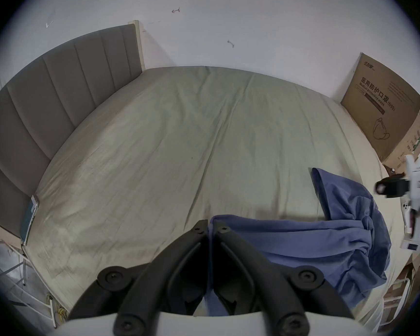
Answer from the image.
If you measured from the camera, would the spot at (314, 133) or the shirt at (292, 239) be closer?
the shirt at (292, 239)
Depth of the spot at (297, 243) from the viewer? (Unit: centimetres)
17 cm
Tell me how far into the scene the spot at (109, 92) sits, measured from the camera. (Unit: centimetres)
49 cm
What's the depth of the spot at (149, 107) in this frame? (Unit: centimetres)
40 cm
